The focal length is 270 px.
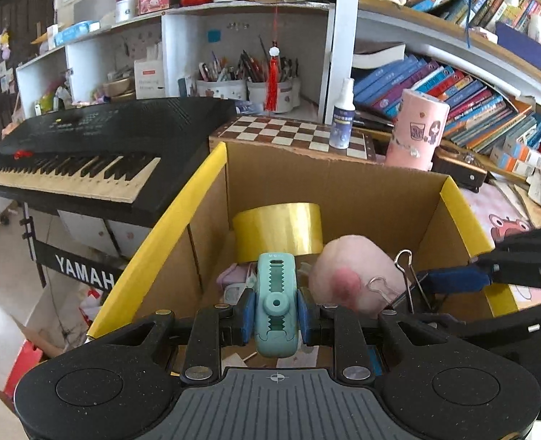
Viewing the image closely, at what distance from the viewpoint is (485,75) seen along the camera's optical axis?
394 mm

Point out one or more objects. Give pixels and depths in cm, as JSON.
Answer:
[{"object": "pink plush", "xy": [353, 276], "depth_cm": 17.8}, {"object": "spray bottle", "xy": [343, 121], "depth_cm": 38.6}, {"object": "yellow tape roll", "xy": [278, 228], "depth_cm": 20.8}, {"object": "chessboard", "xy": [295, 135], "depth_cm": 44.9}, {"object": "black Yamaha keyboard", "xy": [82, 142], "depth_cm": 47.6}, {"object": "clip", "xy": [417, 297], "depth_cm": 14.2}]

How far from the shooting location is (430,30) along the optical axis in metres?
0.409

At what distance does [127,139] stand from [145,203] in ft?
0.698

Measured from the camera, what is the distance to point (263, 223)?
21.1cm

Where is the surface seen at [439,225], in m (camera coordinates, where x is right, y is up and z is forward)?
(0.167, -0.004, 0.229)

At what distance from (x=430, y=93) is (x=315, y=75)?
32.3 centimetres

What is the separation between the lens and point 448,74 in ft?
1.465

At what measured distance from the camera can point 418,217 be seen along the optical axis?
25.3 cm

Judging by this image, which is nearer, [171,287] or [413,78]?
[171,287]

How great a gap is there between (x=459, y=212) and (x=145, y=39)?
39.27 inches

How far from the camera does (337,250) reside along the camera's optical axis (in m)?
0.200

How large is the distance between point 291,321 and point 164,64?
2.202 feet

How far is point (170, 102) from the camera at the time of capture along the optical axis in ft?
1.828

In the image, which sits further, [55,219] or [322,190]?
[55,219]

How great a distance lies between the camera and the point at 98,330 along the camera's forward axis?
3.87 inches

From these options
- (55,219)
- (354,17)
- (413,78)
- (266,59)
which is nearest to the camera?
(354,17)

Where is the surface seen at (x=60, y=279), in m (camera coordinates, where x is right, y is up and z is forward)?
(-0.916, -0.248, 0.886)
